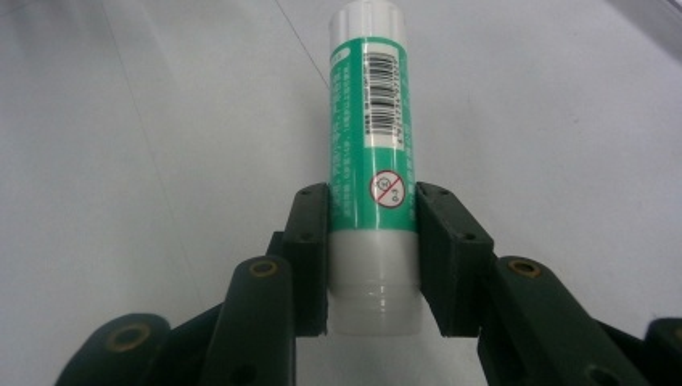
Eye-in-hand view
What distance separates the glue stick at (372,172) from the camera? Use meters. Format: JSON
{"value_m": 0.078}

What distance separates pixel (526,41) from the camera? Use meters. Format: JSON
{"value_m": 0.169}

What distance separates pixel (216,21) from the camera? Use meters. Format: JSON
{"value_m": 0.195}

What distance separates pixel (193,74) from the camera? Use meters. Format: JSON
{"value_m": 0.184}

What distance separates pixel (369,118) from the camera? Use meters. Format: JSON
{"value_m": 0.082}

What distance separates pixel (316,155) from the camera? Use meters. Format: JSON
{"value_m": 0.161}

